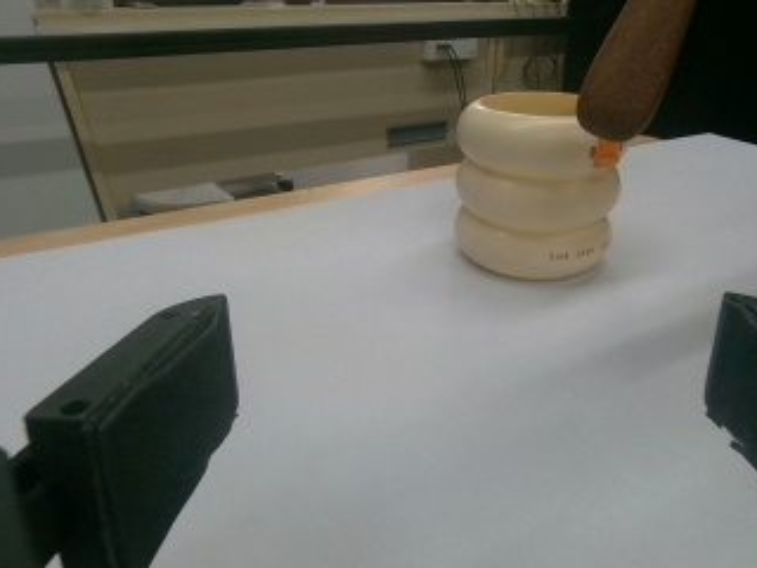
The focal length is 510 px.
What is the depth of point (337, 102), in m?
1.448
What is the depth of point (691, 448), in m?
0.199
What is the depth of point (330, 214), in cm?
41.1
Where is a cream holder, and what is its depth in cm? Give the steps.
Pixel: (538, 188)
Opposite edges: (458, 184), (619, 188)
Span in the image = sqrt((619 - 458)**2 + (188 - 184)**2) = 161 px
Real span ~ 9.4 cm
Distance = focal length * real span / span in the image = 510 * 9.4 / 161 = 29.8 cm
